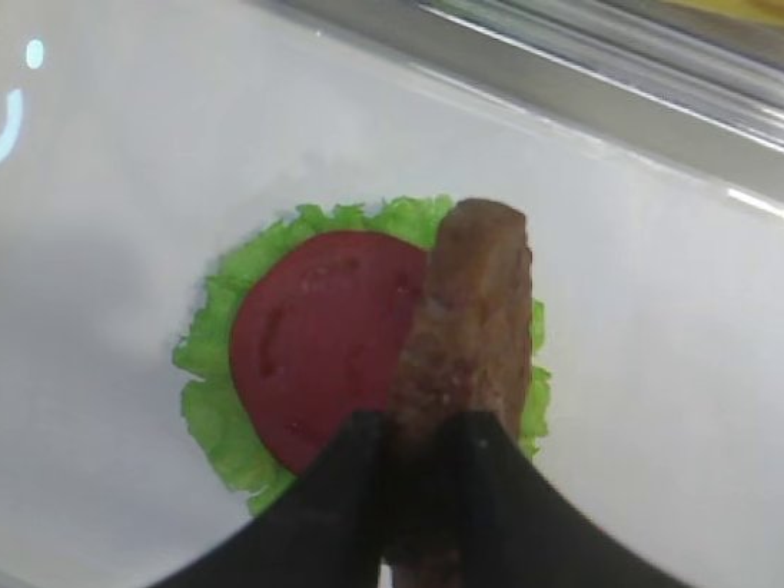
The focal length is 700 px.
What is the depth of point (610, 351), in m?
0.242
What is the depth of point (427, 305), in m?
0.123
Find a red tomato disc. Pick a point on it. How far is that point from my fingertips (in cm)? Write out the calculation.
Where the fingertips would meet: pixel (423, 514), depth ≈ 11.9 cm
Red tomato disc: pixel (321, 328), depth ≈ 21.9 cm
Ahead = object depth - fingertip depth = 21.9 - 11.9 = 10.0 cm
Right of the fingertips ≈ -3.2 cm
Down from the fingertips ≈ -3.1 cm
Straight-line distance = sqrt(ahead^2 + right^2 + down^2) = sqrt(10.0^2 + (-3.2)^2 + (-3.1)^2) = 10.9 cm
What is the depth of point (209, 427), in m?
0.230
